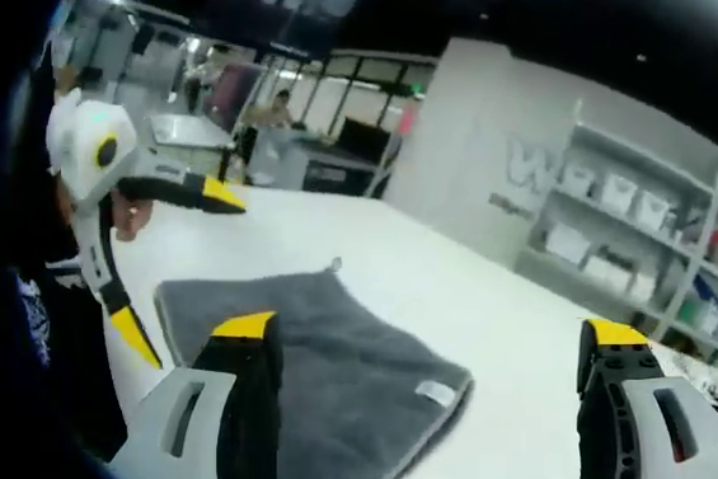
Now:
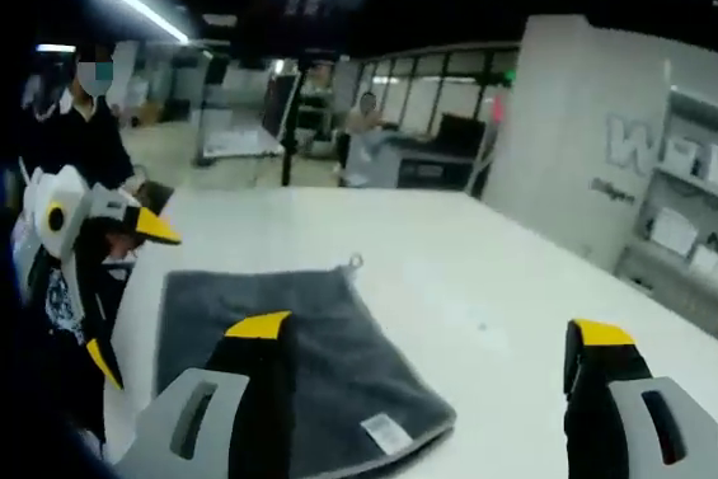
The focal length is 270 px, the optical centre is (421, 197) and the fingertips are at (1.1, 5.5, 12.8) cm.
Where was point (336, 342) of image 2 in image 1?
[356, 331]
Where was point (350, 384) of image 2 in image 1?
[390, 364]
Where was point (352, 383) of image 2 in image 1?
[389, 361]
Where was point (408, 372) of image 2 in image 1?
[426, 349]
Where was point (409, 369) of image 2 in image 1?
[426, 347]
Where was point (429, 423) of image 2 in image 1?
[459, 380]
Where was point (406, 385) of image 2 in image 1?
[429, 358]
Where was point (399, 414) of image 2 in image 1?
[438, 378]
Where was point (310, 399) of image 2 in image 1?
[367, 379]
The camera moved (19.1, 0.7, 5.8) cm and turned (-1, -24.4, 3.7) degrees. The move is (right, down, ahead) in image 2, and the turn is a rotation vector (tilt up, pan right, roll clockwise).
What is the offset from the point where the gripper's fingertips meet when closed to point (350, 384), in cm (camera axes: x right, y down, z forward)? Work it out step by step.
In image 1: (390, 364)
Lens distortion: too large to triangulate
Estimated depth ≈ 24.8 cm
Right of the camera ≈ -8.2 cm
Down from the camera ≈ 21.4 cm
Offset = (right, down, depth) − fingertips = (-8.2, 21.4, 24.8) − (1.1, 5.5, 12.8) = (-9.3, 15.9, 12.0) cm
Is that point where the fingertips would close? no
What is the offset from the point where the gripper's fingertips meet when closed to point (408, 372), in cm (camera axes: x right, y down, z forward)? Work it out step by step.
In image 1: (426, 349)
Lens distortion: large, but it mostly cancels out here
With the camera's turn undone = (426, 349) rotated by (1, 24.4, -3.7) degrees = (560, 355)
Shift in x = 560 − 408 = 152 px
Pixels from centre = 560 − 421 = 139 px
Depth = (focal length × move right − pixels from centre × move ahead) ÷ shift = (270 × 19.1 − 139 × 5.8) ÷ 152 = (5157 − 806.2) ÷ 152 = 4350.8 ÷ 152 = 28.6 cm
Right of the camera ≈ -1.7 cm
Down from the camera ≈ 21.9 cm
Offset = (right, down, depth) − fingertips = (-1.7, 21.9, 28.6) − (1.1, 5.5, 12.8) = (-2.8, 16.4, 15.8) cm
Is that point where the fingertips would close? no
